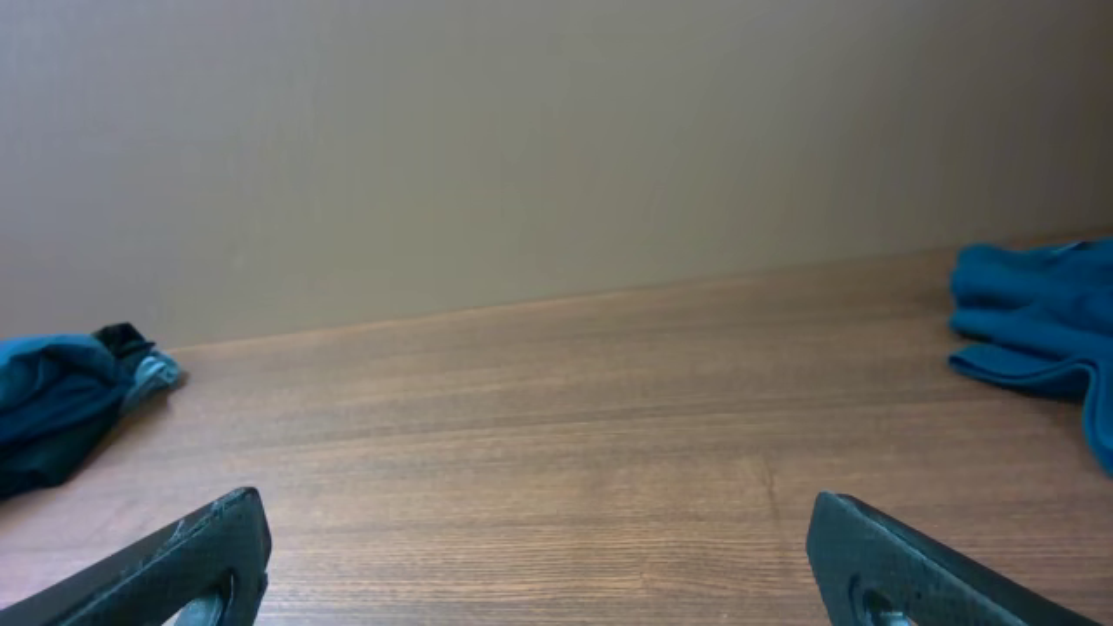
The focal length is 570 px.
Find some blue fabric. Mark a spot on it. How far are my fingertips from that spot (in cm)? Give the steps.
Where the fingertips would meet: pixel (549, 518), depth ≈ 9.5 cm
Blue fabric: pixel (63, 376), depth ≈ 51.7 cm
Ahead = object depth - fingertip depth = 51.7 - 9.5 = 42.2 cm
Right of the fingertips ≈ -45.2 cm
Down from the fingertips ≈ 2.6 cm
Distance = sqrt(ahead^2 + right^2 + down^2) = sqrt(42.2^2 + (-45.2)^2 + 2.6^2) = 61.9 cm
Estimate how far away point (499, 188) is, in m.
0.581
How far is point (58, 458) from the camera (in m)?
0.486
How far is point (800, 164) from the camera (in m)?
0.542
